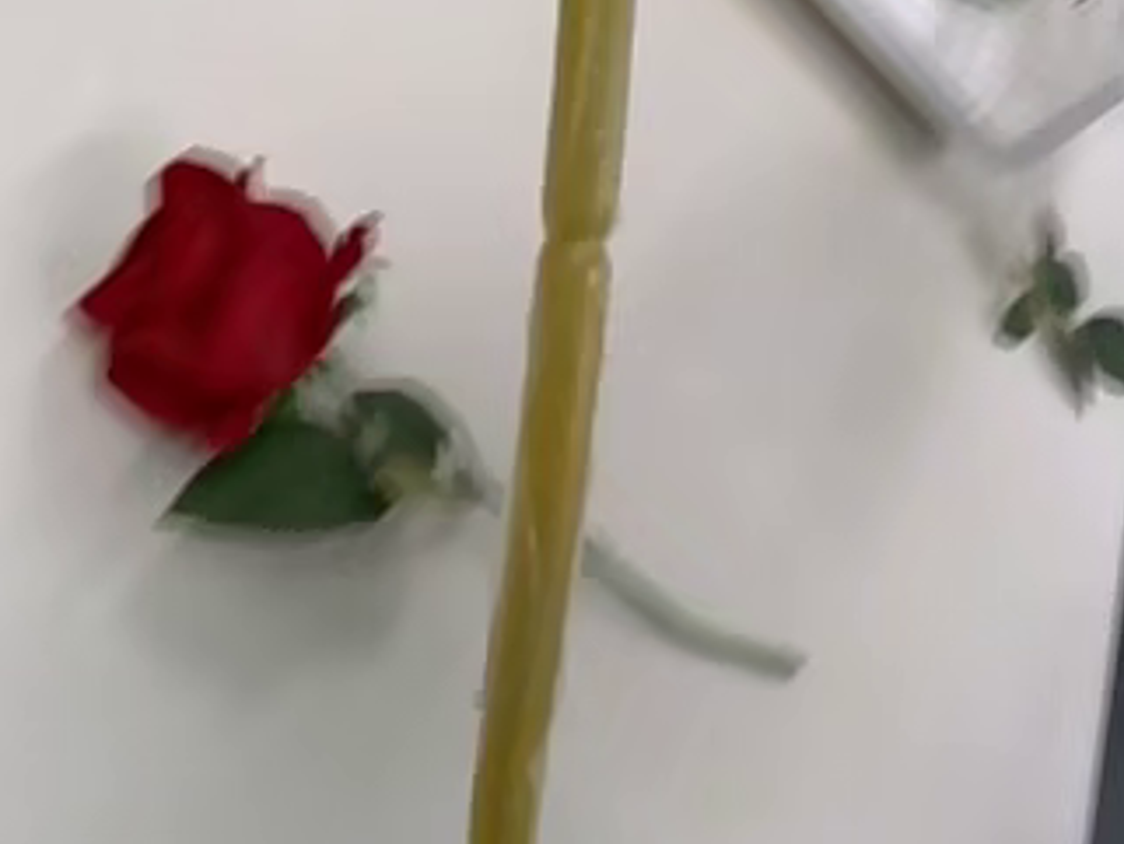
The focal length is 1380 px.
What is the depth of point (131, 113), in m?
0.471
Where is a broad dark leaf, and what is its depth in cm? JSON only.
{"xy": [288, 474], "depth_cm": 40.2}
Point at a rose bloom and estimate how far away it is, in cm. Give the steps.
Position in the image: (211, 302)
Opposite edges: (145, 415), (283, 200)
Apparent size = sqrt((283 - 145)**2 + (415 - 200)**2) = 255 px
Real size ~ 7.7 cm
Distance = focal length * real size / apparent size = 1380 * 7.7 / 255 = 41.7 cm
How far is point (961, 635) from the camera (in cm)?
62.9
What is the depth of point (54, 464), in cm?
39.8
